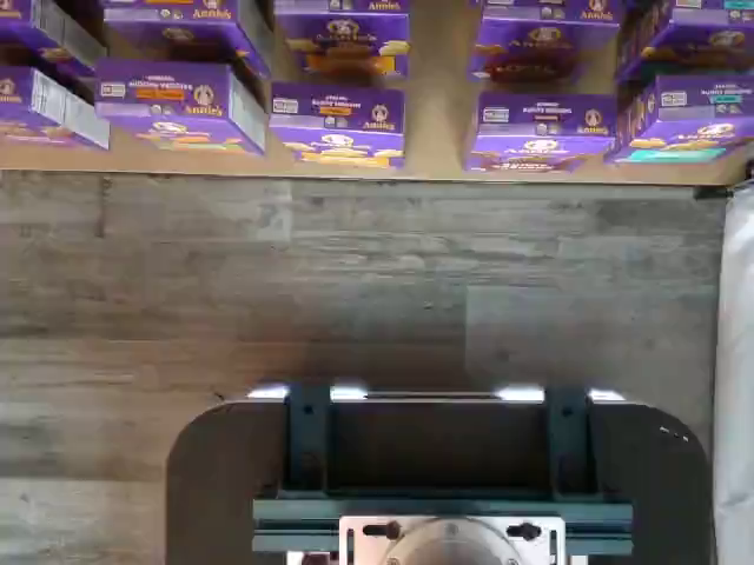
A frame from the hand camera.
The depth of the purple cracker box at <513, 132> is 729 millimetres.
